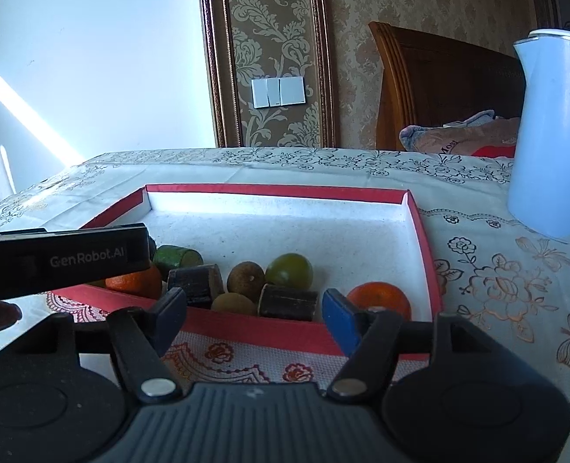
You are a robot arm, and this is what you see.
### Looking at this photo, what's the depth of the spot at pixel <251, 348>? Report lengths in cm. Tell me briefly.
Measured from the camera, the spot at pixel <251, 348> is 19.9 cm away.

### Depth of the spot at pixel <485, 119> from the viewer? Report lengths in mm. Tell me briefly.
The distance between the lens and the spot at pixel <485, 119> is 1255 mm.

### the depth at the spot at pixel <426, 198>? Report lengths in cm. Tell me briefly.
From the viewpoint of this photo, the spot at pixel <426, 198> is 38.8 cm away.

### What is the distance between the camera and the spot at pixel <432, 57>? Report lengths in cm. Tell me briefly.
The spot at pixel <432, 57> is at a depth of 112.0 cm.

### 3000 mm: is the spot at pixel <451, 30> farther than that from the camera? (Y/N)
N

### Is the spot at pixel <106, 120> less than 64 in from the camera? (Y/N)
Y

